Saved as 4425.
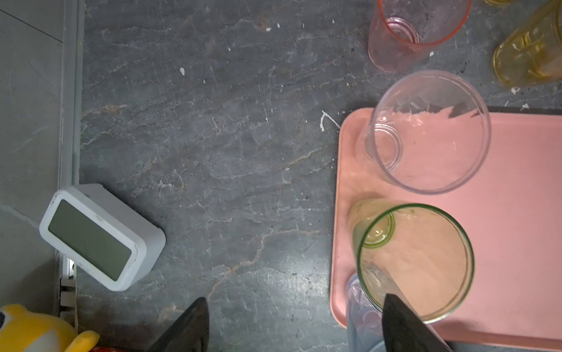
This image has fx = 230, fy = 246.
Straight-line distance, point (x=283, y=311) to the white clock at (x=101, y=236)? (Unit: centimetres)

24.9 cm

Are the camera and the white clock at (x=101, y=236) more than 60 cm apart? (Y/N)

N

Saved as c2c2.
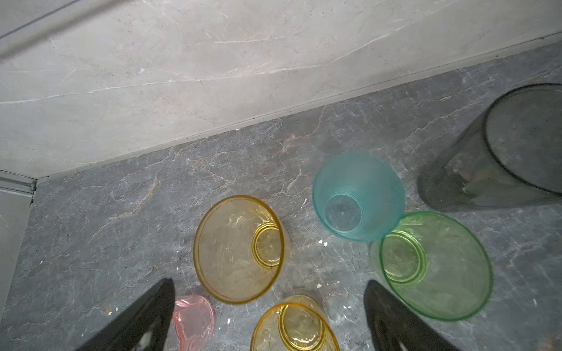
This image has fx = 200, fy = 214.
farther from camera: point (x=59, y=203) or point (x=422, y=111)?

point (x=59, y=203)

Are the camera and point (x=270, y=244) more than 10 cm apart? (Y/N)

Y

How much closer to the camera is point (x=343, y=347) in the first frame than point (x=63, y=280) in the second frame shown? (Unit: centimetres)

6.0 cm

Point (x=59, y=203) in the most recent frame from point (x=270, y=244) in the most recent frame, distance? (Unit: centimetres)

48.8 cm

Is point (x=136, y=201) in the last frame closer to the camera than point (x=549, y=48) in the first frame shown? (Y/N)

N

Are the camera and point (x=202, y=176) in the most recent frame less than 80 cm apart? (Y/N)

Y

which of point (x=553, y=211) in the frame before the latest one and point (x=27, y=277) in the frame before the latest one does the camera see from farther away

point (x=27, y=277) in the frame before the latest one

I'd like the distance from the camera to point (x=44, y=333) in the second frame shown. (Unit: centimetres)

35.1 cm

